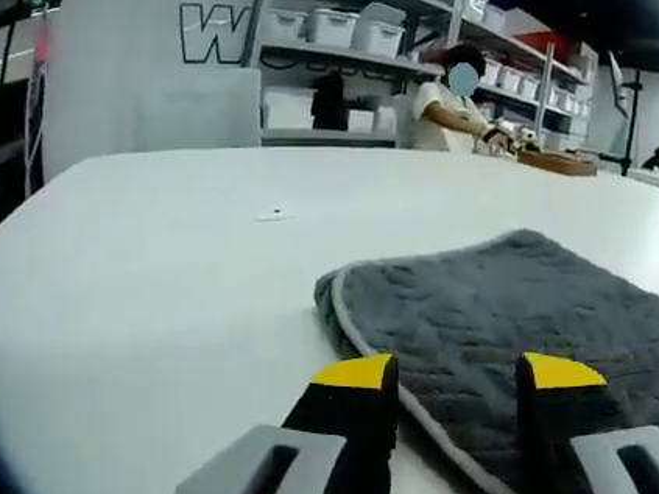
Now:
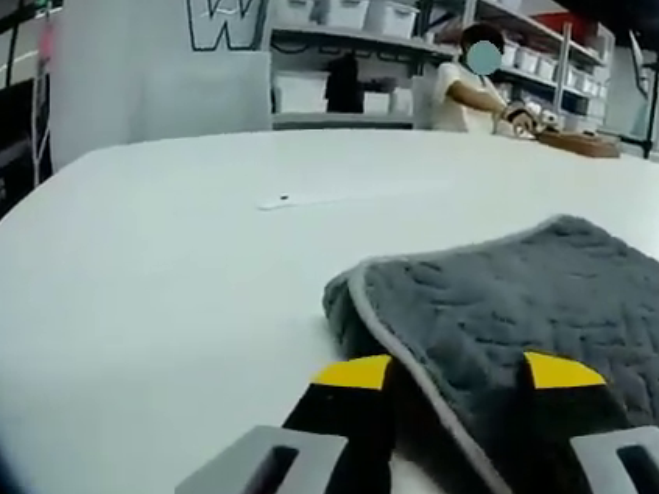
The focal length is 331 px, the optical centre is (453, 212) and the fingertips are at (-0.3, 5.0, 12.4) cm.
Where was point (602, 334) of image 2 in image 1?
[537, 325]
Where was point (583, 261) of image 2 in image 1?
[533, 268]
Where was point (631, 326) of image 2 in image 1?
[567, 321]
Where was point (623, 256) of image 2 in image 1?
[571, 264]
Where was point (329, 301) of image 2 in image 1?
[319, 294]
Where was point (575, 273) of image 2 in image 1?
[524, 278]
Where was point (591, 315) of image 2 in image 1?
[530, 311]
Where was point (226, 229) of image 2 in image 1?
[224, 236]
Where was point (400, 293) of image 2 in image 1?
[372, 290]
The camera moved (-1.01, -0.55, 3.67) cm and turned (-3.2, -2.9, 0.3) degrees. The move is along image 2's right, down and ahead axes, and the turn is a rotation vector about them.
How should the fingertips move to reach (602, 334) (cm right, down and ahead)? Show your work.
In image 1: (537, 325)
Lens distortion: too large to triangulate
Depth ~ 15.1 cm
Right of the camera ~ 7.7 cm
Down from the camera ~ 6.3 cm
Offset = (right, down, depth) - fingertips = (7.7, 6.3, 15.1) - (-0.3, 5.0, 12.4) = (8.0, 1.3, 2.7) cm
Between the fingers? no
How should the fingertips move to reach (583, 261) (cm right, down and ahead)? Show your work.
In image 1: (533, 268)
Lens distortion: too large to triangulate
Depth ~ 23.4 cm
Right of the camera ~ 9.8 cm
Down from the camera ~ 3.6 cm
Offset = (right, down, depth) - fingertips = (9.8, 3.6, 23.4) - (-0.3, 5.0, 12.4) = (10.1, -1.4, 11.0) cm
Between the fingers? no
